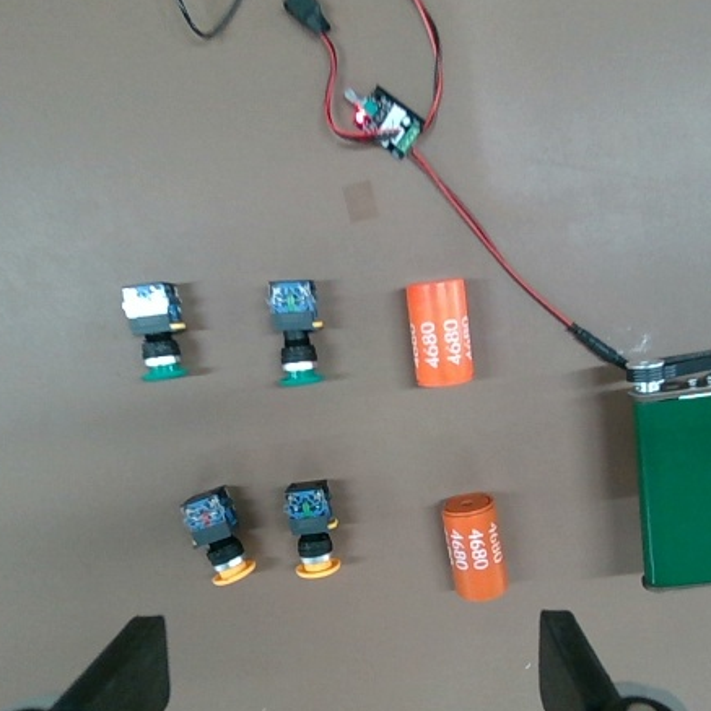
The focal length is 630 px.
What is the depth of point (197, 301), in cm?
52.6
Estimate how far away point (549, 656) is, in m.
0.141
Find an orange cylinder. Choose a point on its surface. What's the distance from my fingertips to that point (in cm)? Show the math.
Where the fingertips would meet: at (357, 627), depth ≈ 16.4 cm
Orange cylinder: at (469, 524), depth ≈ 50.9 cm
Forward = object depth - fingertip depth = 50.9 - 16.4 = 34.5 cm
Right of the fingertips ≈ 6.9 cm
Down from the fingertips ≈ 4.7 cm
Distance = sqrt(forward^2 + right^2 + down^2) = sqrt(34.5^2 + 6.9^2 + 4.7^2) = 35.5 cm
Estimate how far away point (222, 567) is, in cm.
53.4
